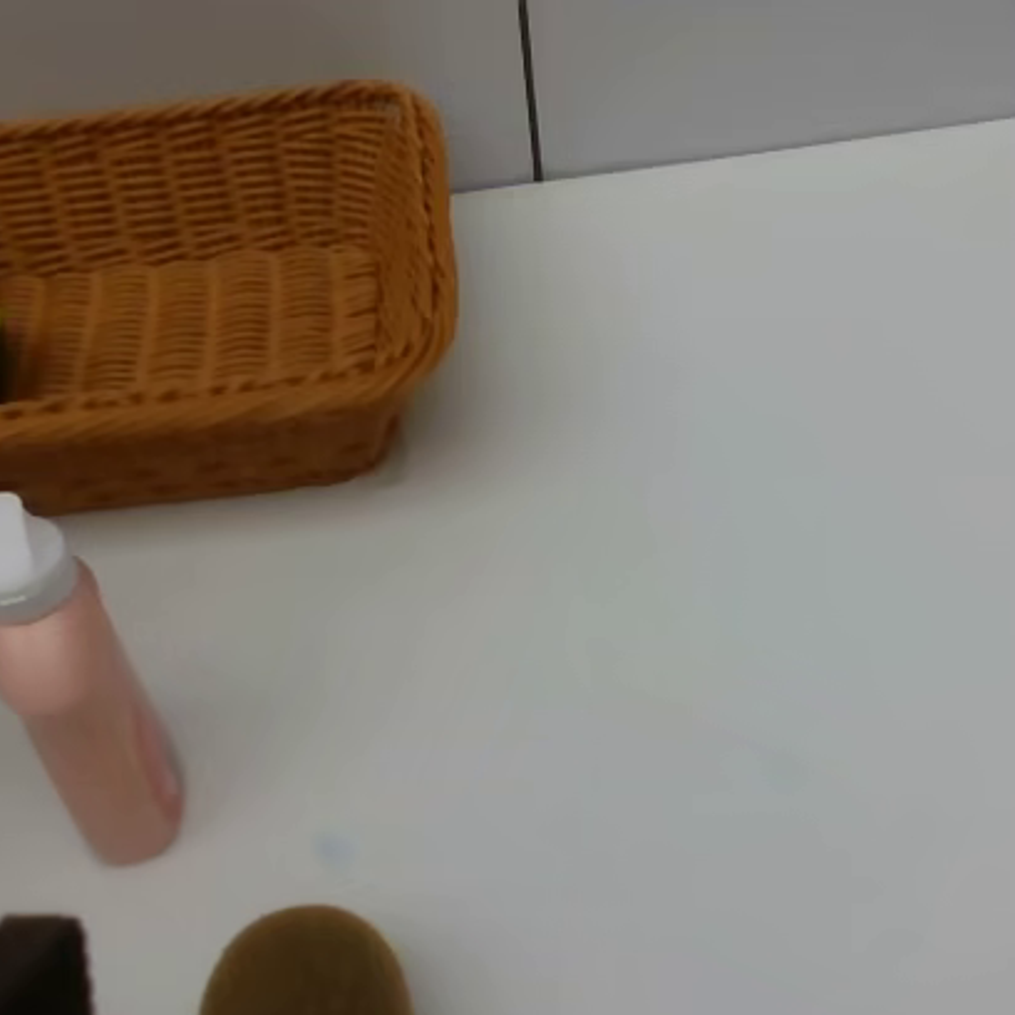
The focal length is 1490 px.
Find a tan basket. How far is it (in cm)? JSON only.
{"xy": [222, 274], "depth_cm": 63.0}
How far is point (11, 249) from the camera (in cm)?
62.9
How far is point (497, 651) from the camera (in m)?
0.485
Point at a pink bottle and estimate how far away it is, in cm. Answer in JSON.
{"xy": [50, 651], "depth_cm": 37.4}
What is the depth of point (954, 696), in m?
0.458
